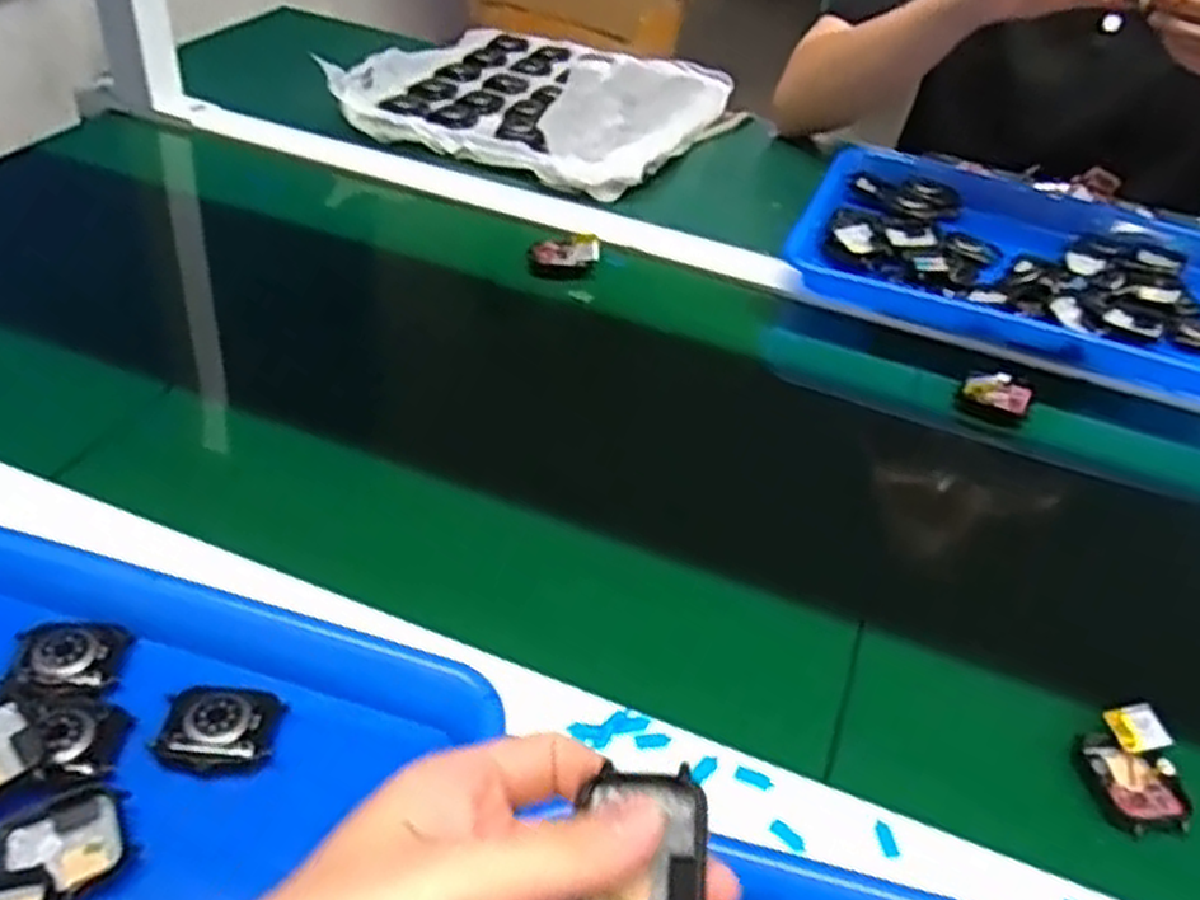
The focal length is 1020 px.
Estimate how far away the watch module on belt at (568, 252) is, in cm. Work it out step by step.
Edge pixels: (527, 254), (600, 254)
Actual size ≈ 5.3 cm
Size in pixels = 600 - 527 = 73 px
Distance from the camera = focal length · actual size / size in pixels = 1020 · 5.3 / 73 = 74.1 cm
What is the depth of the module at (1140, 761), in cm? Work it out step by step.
Edge pixels: (1111, 708), (1147, 831)
Actual size ≈ 5.6 cm
Size in pixels = √((1147 - 1111)² + (831 - 708)²) = 128 px
Distance from the camera = focal length · actual size / size in pixels = 1020 · 5.6 / 128 = 44.6 cm
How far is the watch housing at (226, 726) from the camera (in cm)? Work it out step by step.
Edge pixels: (158, 733), (277, 733)
Actual size ≈ 4.7 cm
Size in pixels = 277 - 158 = 119 px
Distance from the camera = focal length · actual size / size in pixels = 1020 · 4.7 / 119 = 40.3 cm
